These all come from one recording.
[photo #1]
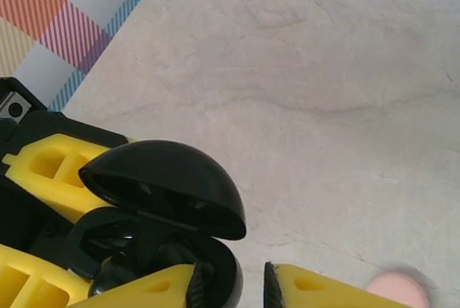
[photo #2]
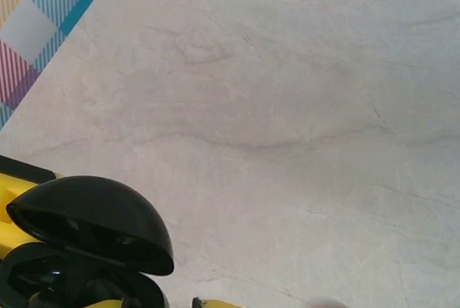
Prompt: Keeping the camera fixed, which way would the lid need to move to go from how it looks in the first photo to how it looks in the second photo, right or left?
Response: left

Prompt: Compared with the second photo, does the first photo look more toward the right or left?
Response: left

